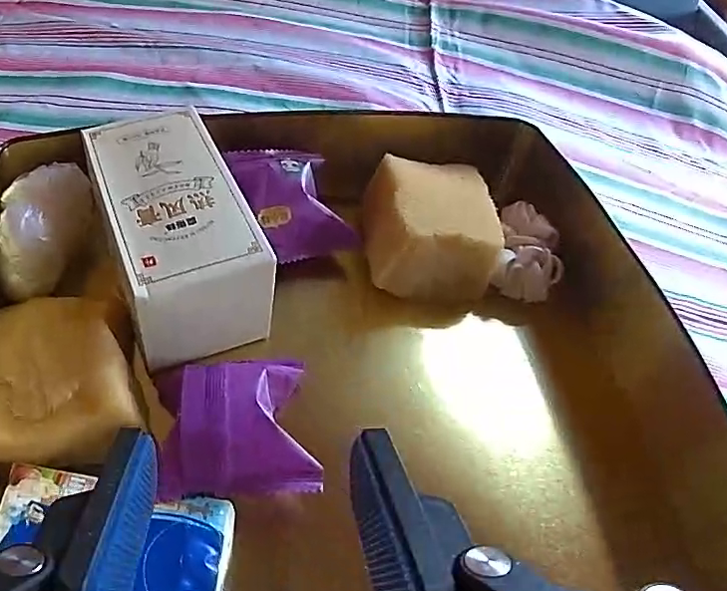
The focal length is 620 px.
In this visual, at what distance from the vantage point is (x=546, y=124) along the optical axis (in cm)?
43.3

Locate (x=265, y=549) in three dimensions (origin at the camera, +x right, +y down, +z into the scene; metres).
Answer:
(-0.031, 0.088, 0.197)

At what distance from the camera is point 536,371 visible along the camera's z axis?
0.27 metres

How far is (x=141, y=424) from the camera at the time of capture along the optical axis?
0.617 ft

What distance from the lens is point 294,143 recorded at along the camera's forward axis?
0.29 m

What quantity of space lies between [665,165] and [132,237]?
0.42 m

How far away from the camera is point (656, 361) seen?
0.825 feet

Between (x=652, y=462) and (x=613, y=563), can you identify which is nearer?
(x=613, y=563)

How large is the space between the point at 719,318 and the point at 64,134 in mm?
386

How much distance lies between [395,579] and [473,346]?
197 mm

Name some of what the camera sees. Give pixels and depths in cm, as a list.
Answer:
- purple snack packet [237, 426]: 18.5 cm
- tall white carton [180, 235]: 20.7 cm
- gold tin [696, 376]: 22.9 cm
- blue tissue pack [180, 584]: 15.9 cm

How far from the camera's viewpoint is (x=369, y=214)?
0.29 meters

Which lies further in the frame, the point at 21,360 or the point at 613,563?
the point at 613,563

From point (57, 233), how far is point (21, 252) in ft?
0.06

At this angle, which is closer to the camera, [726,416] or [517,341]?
[726,416]

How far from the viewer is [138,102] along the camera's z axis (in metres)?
0.35

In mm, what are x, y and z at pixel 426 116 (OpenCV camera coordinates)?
(34, -90, 301)

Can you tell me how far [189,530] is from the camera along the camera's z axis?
0.17 m
